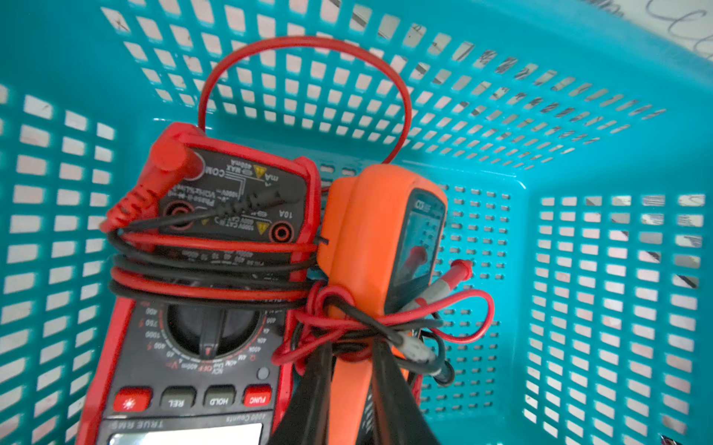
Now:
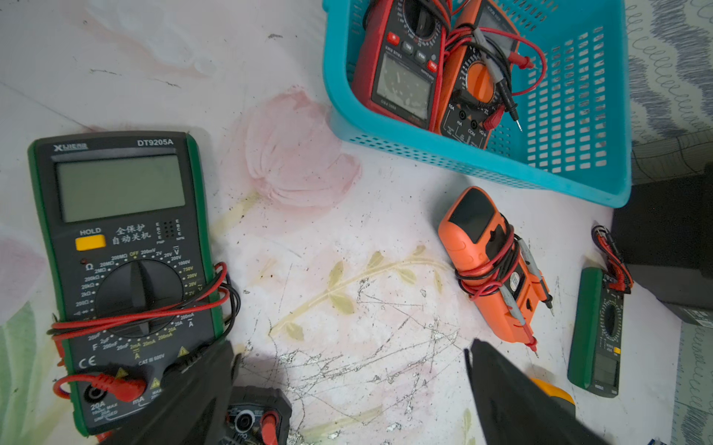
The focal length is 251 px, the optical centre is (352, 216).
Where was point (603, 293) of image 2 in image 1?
out of view
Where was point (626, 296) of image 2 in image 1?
out of view
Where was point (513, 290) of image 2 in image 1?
out of view
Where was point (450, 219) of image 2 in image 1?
out of view
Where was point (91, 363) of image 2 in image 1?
out of view
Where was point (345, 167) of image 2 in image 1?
out of view
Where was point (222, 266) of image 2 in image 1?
out of view
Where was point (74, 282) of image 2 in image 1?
out of view
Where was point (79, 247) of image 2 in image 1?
out of view
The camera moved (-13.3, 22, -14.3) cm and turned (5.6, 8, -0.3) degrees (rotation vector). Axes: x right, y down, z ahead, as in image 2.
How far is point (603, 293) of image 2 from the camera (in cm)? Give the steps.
Same point in image 1: out of view, so can't triangulate
Estimated depth ≈ 38.3 cm
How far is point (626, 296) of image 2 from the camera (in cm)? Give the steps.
Same point in image 1: out of view, so can't triangulate
Estimated depth ≈ 46.1 cm
